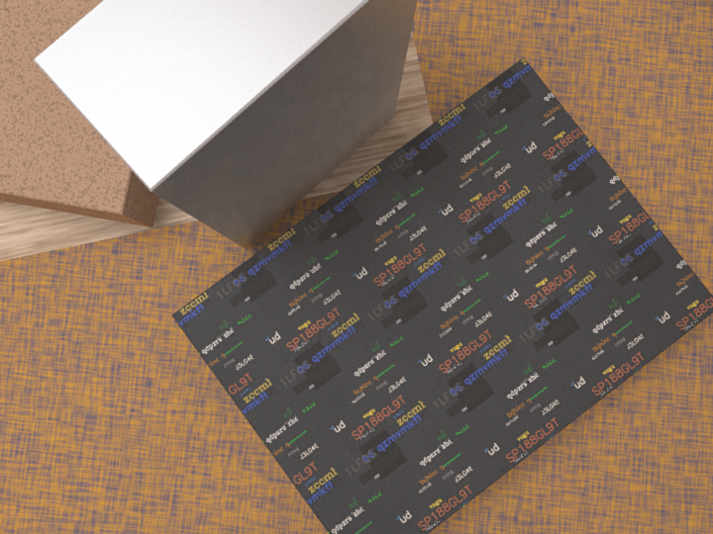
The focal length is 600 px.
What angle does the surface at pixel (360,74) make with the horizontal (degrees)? 90°
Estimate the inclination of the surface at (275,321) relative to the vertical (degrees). 90°
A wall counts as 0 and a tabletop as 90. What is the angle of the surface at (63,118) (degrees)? 90°
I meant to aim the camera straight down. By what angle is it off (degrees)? 5°
